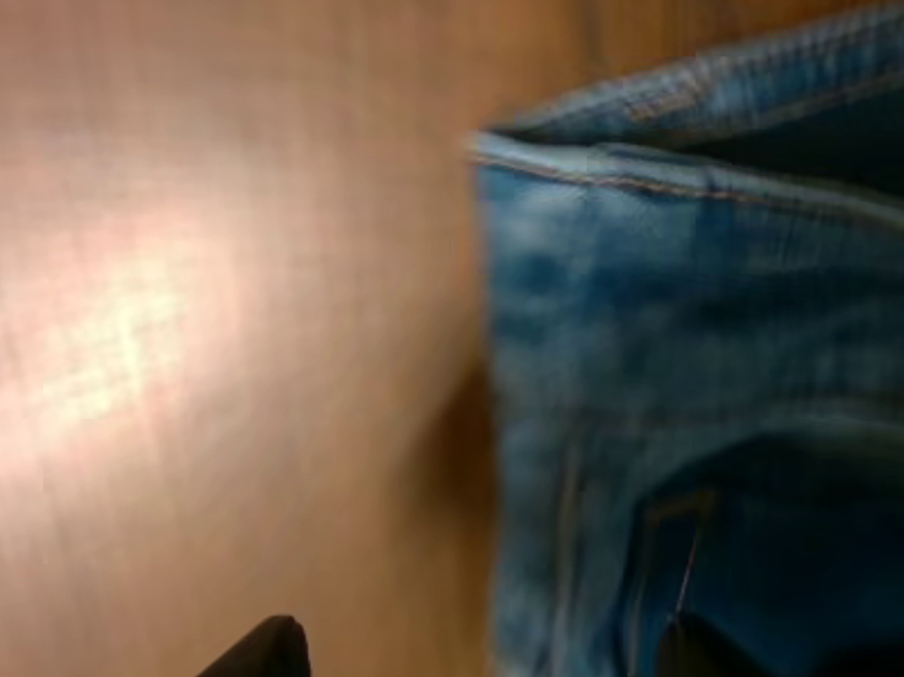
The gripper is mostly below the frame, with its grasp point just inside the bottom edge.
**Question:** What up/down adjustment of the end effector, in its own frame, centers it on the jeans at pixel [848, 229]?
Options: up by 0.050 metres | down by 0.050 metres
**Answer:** up by 0.050 metres

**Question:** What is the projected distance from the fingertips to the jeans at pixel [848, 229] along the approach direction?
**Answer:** 0.023 metres

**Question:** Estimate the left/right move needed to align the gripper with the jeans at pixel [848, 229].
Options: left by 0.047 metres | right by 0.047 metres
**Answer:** right by 0.047 metres

